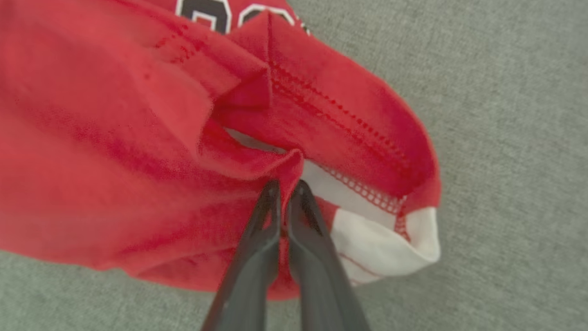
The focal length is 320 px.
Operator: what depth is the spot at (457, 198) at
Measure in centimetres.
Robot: about 9.5 centimetres
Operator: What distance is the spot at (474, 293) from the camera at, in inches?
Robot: about 3.6 inches
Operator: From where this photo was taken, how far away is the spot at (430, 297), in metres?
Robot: about 0.092 metres
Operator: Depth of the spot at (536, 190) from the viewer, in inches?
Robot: about 3.7 inches
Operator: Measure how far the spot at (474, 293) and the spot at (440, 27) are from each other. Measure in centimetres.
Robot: about 8.3 centimetres
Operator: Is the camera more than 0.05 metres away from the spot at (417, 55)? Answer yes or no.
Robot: yes
